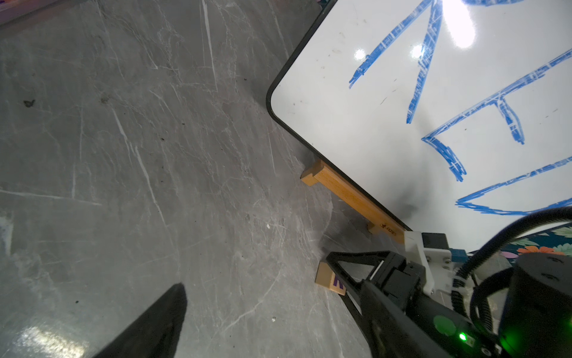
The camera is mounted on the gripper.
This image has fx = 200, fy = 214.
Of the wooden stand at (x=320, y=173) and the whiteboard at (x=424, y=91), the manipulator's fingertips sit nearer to the wooden stand.
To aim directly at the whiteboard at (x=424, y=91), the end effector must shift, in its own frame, up.
